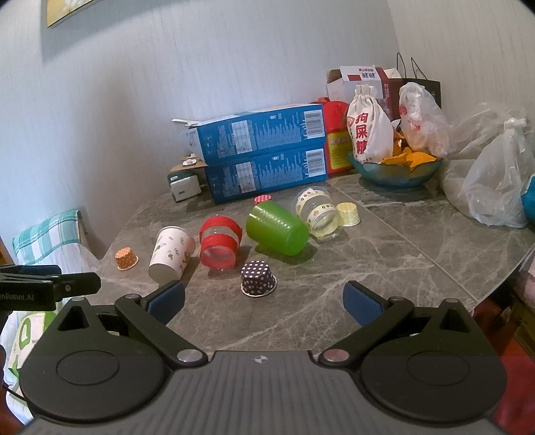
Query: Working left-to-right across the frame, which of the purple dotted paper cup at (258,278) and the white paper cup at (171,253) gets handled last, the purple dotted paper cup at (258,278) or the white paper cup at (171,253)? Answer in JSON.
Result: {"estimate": "the purple dotted paper cup"}
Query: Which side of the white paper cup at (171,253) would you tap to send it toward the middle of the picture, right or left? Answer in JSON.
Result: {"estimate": "left"}
